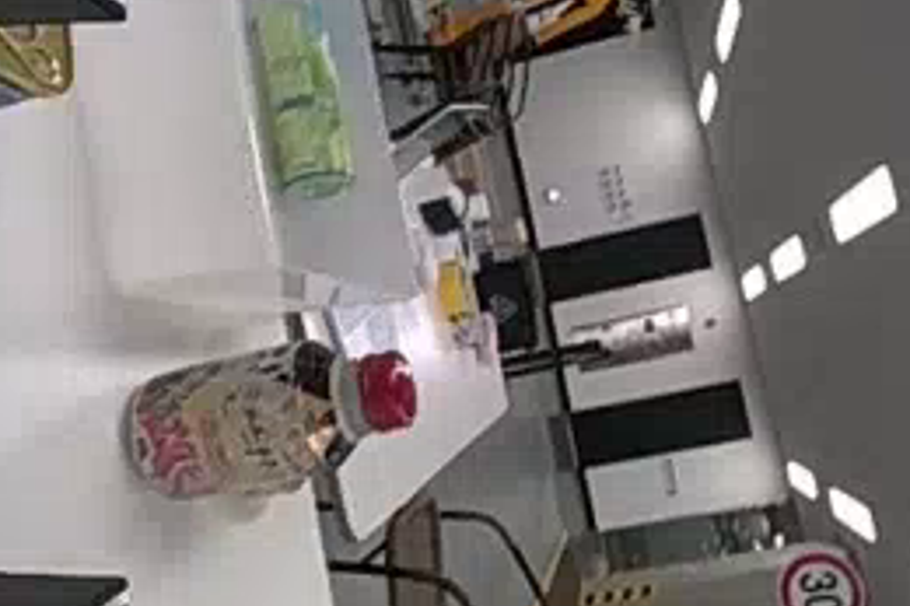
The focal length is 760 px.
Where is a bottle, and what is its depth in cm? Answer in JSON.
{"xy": [243, 422], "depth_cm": 34.5}
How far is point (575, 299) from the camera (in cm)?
849.3
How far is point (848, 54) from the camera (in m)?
4.298
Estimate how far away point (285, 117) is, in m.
0.582
